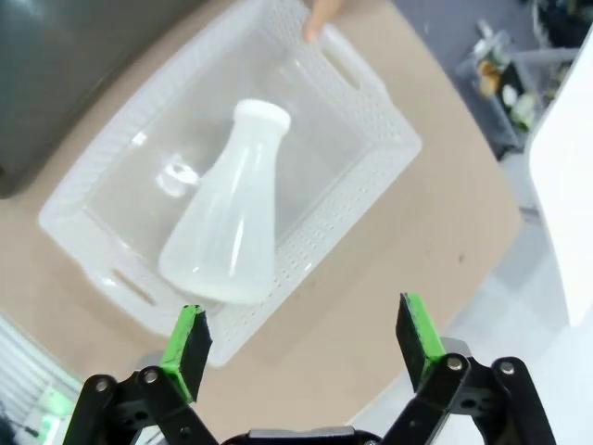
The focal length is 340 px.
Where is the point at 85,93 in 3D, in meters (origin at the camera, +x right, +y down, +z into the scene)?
(-0.213, -0.138, 0.272)

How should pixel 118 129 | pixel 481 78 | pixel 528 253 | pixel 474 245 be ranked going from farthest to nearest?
pixel 481 78 > pixel 528 253 > pixel 474 245 > pixel 118 129

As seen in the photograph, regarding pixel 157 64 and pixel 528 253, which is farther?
pixel 528 253

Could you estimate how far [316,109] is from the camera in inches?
13.61

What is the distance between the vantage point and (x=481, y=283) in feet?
1.563

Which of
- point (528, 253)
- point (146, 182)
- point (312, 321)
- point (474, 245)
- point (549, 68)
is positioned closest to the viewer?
point (146, 182)

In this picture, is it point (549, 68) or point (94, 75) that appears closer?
point (94, 75)

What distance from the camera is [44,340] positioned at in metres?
0.307

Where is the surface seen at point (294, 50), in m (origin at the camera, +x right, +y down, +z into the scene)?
(-0.003, -0.182, 0.307)

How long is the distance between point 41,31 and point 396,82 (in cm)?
41.7

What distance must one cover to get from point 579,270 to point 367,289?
662 mm

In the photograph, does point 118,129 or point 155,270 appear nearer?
point 118,129

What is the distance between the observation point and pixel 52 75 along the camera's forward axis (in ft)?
0.837

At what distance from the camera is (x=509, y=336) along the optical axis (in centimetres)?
86.6

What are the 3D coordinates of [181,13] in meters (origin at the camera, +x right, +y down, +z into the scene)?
(-0.121, -0.226, 0.284)

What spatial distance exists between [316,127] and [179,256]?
0.196 meters

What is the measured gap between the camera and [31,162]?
26.7cm

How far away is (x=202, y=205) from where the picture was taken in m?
0.272

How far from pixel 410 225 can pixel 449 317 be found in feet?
0.581

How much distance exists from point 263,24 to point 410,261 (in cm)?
33.5

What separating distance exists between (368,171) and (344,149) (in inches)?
1.62

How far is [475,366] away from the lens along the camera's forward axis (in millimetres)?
90

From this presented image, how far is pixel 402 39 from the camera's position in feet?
1.177
